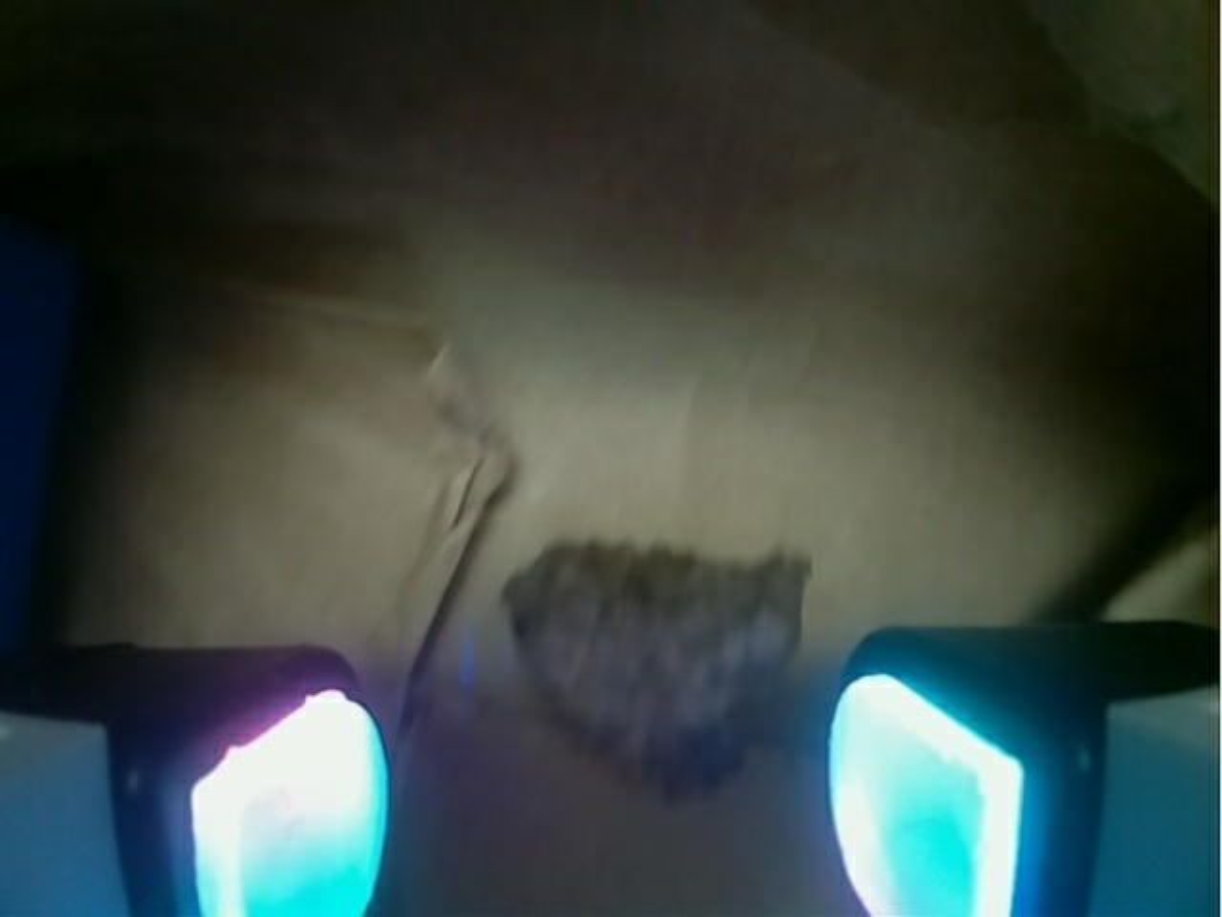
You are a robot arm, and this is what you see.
A gripper closing on the rock at pixel (655, 644) needs an opening of about four centimetres.
In this image, the depth of the rock at pixel (655, 644) is roughly ten centimetres.
